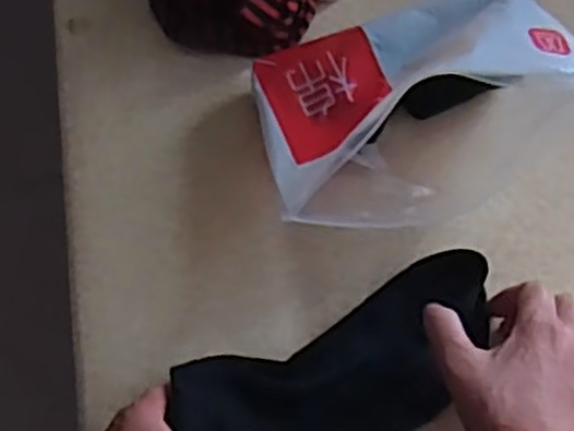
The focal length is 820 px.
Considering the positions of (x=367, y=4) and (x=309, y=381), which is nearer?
(x=309, y=381)

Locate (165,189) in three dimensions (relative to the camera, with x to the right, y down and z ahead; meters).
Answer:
(-0.092, -0.020, 0.613)

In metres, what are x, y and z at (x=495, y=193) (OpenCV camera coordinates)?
(0.152, -0.016, 0.597)

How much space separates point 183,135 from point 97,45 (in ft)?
0.375

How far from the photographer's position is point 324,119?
23.14 inches

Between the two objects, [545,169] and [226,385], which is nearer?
[226,385]

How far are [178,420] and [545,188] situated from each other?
1.025 ft

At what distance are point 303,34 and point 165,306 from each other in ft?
0.801

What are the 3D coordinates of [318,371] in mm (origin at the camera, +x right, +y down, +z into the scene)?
(21, 104, 555)

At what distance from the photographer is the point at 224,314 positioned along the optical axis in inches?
23.26

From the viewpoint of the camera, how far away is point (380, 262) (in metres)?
0.593

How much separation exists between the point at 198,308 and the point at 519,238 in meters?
0.238

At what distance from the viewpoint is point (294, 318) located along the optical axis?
23.21 inches

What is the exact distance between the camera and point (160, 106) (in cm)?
63.4

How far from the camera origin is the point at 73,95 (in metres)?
0.641

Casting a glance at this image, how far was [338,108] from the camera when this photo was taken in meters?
0.589

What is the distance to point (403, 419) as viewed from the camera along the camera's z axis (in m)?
0.553

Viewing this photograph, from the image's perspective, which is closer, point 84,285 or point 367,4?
point 84,285

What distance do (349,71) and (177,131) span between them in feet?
0.461

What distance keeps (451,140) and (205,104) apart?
0.625 ft

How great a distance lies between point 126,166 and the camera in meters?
0.617
